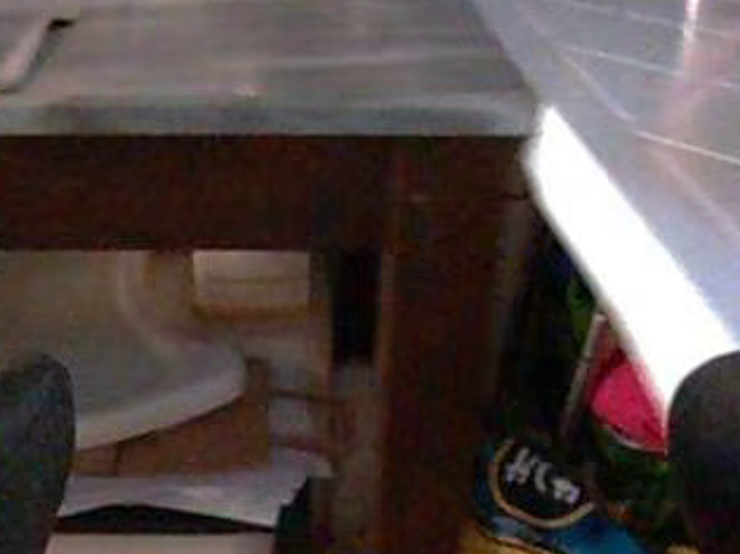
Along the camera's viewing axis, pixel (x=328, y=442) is 0.950 meters out.
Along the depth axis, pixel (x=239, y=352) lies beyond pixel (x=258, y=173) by 0.517 meters.
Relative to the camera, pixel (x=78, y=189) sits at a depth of 0.496 meters.
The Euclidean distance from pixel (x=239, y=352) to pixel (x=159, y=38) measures 0.498 meters.
